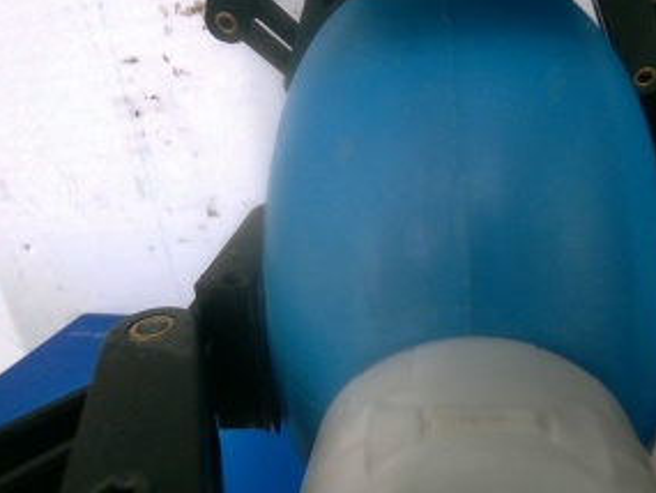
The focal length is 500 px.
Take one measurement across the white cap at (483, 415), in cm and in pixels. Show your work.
Physical size ≈ 3.3 cm
Opposite edges: (328, 415), (624, 415)
Size in pixels = 624 - 328 = 296 px
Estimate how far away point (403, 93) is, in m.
0.068
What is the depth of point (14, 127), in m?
0.326
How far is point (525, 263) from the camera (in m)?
0.064
